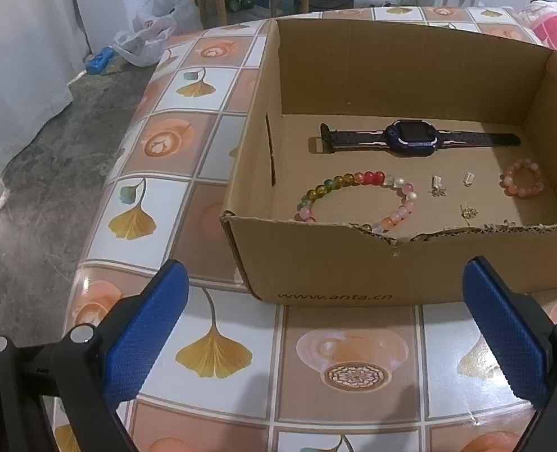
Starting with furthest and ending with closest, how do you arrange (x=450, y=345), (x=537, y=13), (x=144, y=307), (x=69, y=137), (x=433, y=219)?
(x=69, y=137)
(x=537, y=13)
(x=433, y=219)
(x=450, y=345)
(x=144, y=307)

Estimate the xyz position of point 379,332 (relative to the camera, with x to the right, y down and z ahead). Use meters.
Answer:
(0.068, 0.077, 0.228)

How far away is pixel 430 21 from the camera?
483 mm

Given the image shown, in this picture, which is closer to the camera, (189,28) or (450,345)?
(450,345)

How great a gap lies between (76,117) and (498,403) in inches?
56.69

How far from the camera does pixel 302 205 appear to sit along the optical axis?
286mm

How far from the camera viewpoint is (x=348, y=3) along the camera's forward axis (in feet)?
4.155

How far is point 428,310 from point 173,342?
0.185m

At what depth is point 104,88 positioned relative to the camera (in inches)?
48.03

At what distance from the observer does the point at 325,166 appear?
1.024 feet

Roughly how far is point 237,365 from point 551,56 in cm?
40.6

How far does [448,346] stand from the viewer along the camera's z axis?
0.705ft

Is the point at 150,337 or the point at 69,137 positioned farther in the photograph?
the point at 69,137

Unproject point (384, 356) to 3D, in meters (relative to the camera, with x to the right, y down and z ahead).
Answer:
(0.069, 0.092, 0.217)

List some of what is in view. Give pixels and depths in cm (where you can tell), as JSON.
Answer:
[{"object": "multicoloured bead bracelet", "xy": [359, 197]}, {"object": "smaller orange bead bracelet", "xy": [522, 177]}, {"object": "dark watch", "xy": [413, 137], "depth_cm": 30.5}, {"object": "open cardboard box", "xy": [436, 265], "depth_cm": 17.3}, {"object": "table", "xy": [352, 349], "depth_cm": 22.3}]

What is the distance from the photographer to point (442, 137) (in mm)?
312

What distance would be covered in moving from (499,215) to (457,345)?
0.131 metres

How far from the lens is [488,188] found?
0.925ft
